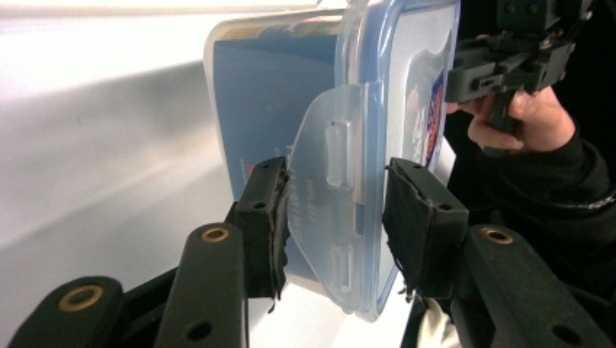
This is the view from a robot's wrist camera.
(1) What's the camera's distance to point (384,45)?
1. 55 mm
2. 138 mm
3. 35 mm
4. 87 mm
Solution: 4
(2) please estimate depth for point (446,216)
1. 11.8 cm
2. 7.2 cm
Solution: 2
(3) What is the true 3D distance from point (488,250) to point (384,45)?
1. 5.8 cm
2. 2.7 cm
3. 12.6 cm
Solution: 1
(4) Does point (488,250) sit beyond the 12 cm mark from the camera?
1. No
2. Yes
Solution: 1
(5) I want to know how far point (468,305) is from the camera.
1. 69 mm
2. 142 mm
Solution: 1
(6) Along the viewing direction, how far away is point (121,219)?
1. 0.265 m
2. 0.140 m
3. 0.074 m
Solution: 2
